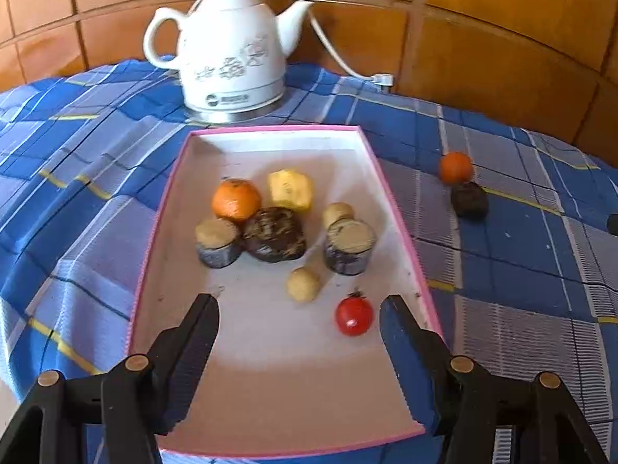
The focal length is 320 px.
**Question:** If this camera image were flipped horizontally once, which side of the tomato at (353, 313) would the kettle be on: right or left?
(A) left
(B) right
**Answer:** B

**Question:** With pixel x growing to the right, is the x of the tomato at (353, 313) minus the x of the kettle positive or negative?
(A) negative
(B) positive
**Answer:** B

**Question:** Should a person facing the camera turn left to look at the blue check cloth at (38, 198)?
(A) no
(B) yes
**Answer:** A

